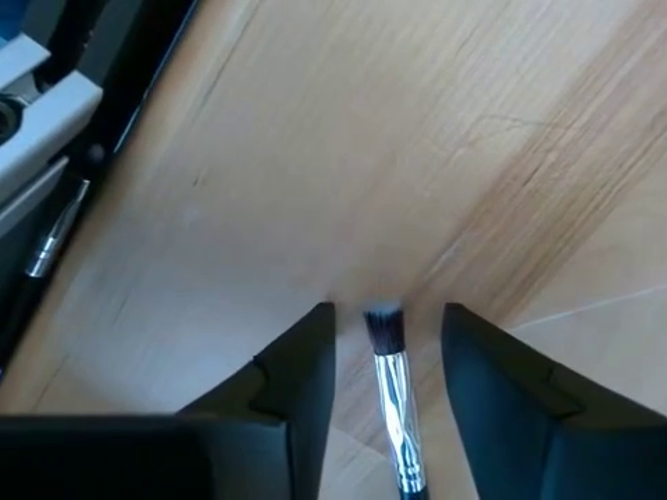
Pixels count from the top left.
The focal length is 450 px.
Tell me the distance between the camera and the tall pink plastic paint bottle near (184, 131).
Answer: I'd need a view that shows the tall pink plastic paint bottle, and this one doesn't.
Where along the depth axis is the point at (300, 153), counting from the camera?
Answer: About 8.7 cm.
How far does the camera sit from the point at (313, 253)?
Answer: Looks like 9.3 cm.
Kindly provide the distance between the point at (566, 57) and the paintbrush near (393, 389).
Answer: About 7.5 cm, straight-line.
